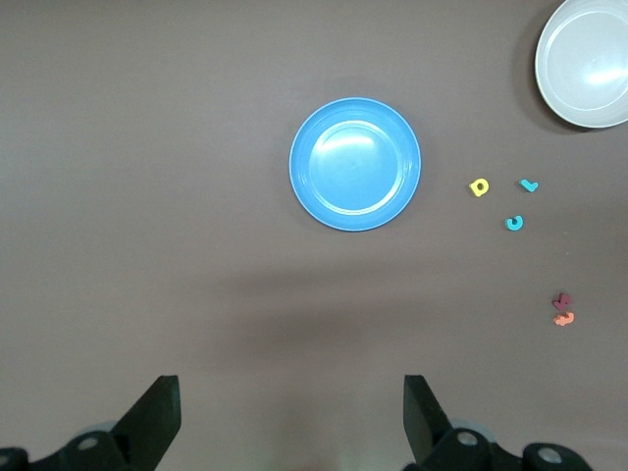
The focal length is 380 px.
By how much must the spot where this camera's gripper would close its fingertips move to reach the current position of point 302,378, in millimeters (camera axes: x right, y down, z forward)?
(-14, 172, 478)

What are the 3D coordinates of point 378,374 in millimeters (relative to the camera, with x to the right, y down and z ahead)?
(104, 228, 644)

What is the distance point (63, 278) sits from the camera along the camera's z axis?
61.1cm

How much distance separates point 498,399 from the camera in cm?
65.5

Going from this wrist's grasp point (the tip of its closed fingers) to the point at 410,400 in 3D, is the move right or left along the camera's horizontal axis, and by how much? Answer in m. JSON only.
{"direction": "right", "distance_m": 0.045}

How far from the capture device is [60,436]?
0.654 m

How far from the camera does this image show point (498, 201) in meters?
0.603

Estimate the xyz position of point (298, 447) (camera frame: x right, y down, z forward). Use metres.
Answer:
(-0.032, 0.366, 0.664)

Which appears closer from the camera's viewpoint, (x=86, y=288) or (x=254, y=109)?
(x=254, y=109)

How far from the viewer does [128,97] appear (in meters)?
0.569

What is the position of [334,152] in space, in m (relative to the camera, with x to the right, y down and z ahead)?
(0.026, -0.133, 0.581)

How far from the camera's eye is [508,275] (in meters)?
0.621

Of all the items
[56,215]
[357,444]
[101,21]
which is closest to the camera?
[101,21]

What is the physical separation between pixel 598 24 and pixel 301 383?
71.7 centimetres

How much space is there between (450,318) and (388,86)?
0.385 m

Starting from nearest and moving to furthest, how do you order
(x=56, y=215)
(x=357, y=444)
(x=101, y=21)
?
(x=101, y=21) < (x=56, y=215) < (x=357, y=444)

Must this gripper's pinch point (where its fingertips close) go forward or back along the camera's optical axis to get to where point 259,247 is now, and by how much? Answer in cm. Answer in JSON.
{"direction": "forward", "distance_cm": 44.2}

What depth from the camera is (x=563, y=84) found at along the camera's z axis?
57.1cm

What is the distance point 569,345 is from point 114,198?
2.582ft

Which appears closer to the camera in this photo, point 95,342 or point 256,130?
point 256,130

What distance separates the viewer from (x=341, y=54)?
563mm

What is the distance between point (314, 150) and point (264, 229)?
0.145m

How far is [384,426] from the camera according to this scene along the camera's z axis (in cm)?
65.8

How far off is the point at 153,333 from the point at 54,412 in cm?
23.0

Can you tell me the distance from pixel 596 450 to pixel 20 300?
101.9 cm

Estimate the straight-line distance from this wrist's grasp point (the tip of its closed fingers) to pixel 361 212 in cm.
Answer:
44.8

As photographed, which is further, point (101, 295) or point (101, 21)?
point (101, 295)
